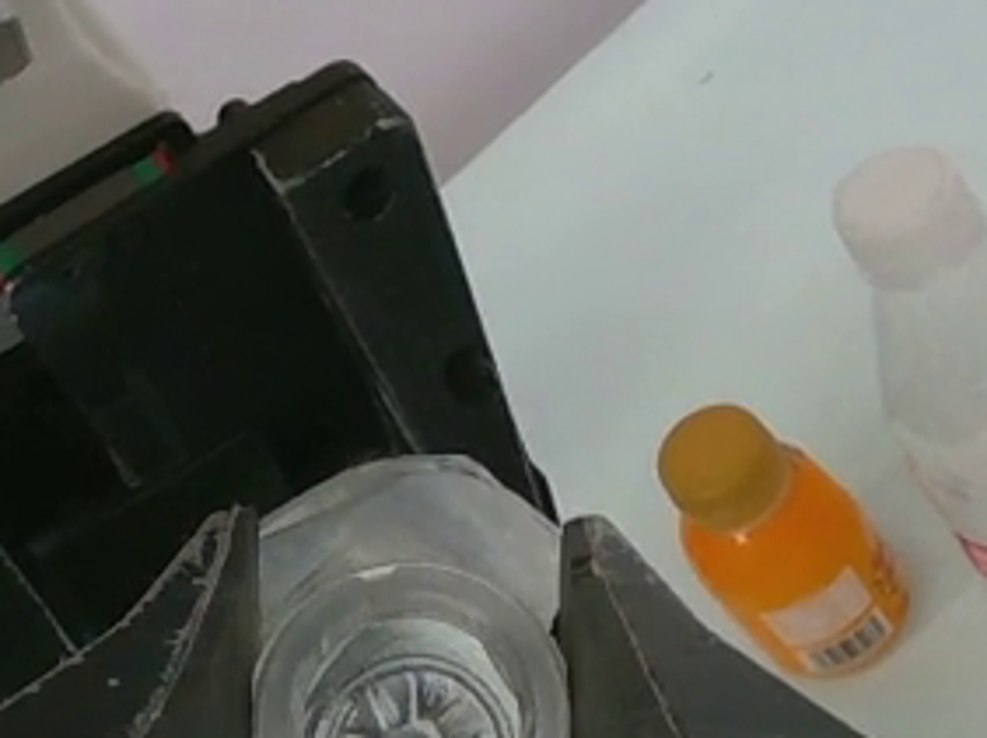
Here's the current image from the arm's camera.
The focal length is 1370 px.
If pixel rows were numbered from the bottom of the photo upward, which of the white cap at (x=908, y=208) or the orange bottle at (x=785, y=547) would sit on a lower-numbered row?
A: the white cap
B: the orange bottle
B
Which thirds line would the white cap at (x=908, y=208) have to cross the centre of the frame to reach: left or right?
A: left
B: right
A
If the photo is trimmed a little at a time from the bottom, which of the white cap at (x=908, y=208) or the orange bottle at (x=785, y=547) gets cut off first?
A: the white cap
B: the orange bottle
B
